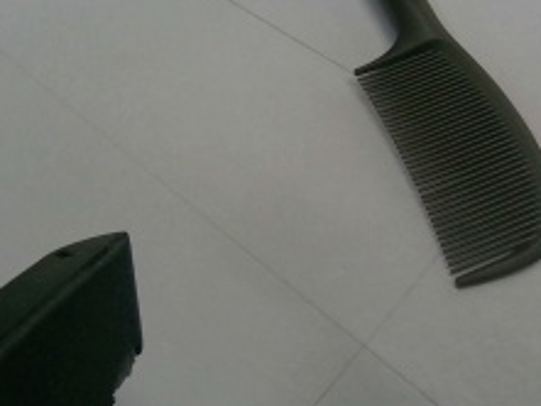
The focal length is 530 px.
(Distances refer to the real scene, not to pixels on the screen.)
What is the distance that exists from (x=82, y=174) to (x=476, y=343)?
17.4 centimetres

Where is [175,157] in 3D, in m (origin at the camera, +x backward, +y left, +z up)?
(-0.236, 0.039, 0.019)

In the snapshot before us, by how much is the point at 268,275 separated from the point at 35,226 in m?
0.100

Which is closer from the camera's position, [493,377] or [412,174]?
[493,377]

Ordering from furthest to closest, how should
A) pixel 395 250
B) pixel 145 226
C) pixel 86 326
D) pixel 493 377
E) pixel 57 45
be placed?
pixel 57 45
pixel 145 226
pixel 395 250
pixel 493 377
pixel 86 326

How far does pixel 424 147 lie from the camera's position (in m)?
0.212

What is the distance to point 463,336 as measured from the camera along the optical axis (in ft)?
0.581

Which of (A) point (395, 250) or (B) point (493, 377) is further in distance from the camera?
(A) point (395, 250)

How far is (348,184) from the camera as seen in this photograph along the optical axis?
0.702 ft

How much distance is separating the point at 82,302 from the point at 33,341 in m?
0.011

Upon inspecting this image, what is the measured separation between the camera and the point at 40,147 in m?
0.252

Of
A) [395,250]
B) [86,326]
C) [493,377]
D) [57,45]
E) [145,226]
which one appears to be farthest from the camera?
[57,45]

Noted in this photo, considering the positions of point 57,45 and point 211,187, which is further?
point 57,45

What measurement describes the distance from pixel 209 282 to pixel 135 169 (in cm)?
6.3

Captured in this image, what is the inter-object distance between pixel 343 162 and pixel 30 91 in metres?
0.153

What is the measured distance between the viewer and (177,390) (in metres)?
0.189

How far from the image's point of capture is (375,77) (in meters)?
0.231

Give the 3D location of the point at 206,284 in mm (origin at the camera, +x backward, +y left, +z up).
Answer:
(-206, 23, -31)

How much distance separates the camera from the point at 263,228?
21.2cm

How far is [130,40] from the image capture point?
27.4 cm

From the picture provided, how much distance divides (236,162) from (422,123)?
3.13 inches

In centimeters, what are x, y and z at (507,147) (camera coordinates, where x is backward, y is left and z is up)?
(-20.3, -9.5, 2.2)

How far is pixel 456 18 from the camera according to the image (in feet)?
0.803
